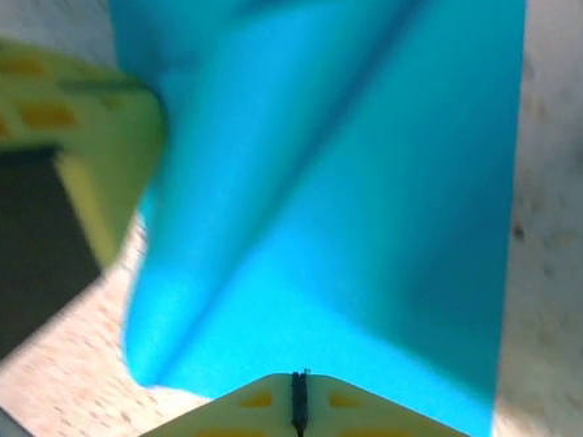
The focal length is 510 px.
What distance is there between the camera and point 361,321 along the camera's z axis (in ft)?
0.35

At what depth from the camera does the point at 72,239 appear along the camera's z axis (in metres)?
0.10

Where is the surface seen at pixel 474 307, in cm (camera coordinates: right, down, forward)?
(3.3, 1.6, 9.1)

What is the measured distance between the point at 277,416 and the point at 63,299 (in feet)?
0.19

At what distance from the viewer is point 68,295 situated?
0.11 metres

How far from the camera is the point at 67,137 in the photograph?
0.10 meters

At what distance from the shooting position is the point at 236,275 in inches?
5.02

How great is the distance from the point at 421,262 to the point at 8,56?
9.8 cm

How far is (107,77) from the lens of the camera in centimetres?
11.8

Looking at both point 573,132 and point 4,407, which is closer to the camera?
point 573,132

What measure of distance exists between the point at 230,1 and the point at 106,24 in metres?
0.04

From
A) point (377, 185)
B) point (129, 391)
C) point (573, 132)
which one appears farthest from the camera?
point (129, 391)

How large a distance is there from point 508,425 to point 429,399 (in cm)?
1.5

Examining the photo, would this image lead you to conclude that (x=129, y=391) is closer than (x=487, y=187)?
No

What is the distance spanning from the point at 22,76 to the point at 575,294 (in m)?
0.11

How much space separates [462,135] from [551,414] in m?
0.05

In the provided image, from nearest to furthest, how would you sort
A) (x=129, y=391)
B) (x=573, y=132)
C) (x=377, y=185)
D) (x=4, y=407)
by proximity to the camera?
(x=573, y=132), (x=377, y=185), (x=129, y=391), (x=4, y=407)

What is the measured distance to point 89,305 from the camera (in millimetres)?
185

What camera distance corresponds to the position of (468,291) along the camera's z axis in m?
0.09

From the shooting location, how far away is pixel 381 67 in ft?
0.29

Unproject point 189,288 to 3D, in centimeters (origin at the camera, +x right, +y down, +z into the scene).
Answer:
(-2.5, 1.8, 12.8)

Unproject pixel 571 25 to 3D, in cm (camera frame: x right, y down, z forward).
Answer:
(3.8, -2.6, 6.8)

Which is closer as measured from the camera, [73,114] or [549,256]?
[549,256]
